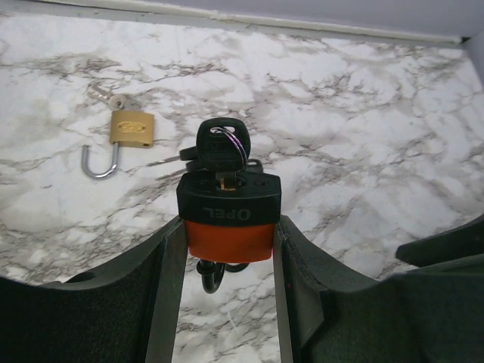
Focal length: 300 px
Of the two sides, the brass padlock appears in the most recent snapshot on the left.
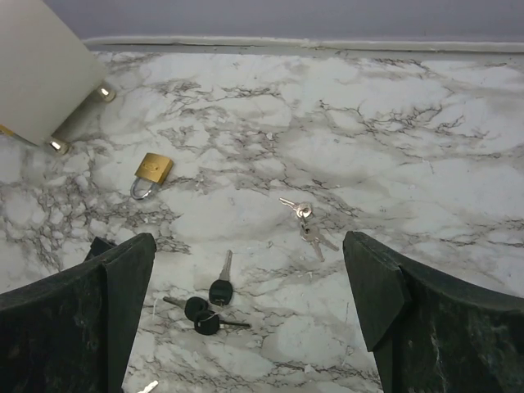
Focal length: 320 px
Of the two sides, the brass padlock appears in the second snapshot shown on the left.
